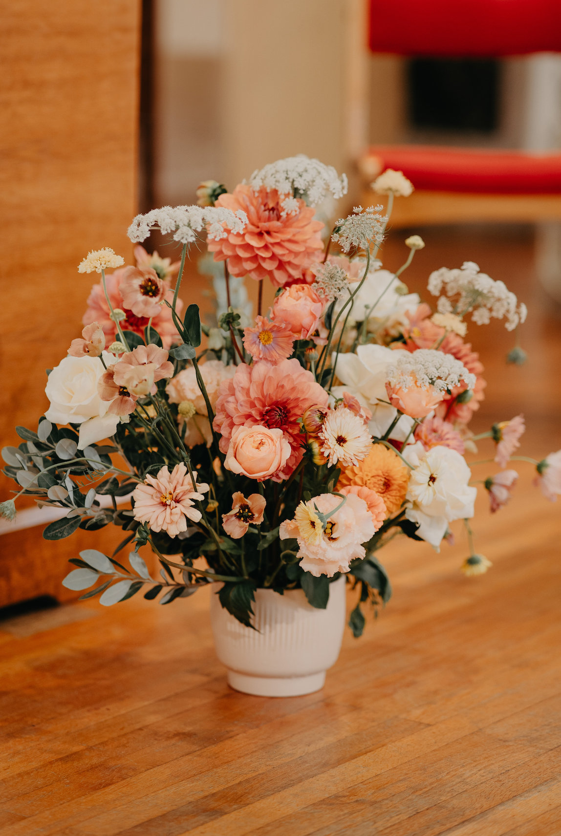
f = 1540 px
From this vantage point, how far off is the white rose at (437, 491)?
164 centimetres
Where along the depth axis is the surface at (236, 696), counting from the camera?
179 centimetres
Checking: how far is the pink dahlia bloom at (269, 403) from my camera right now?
159 centimetres
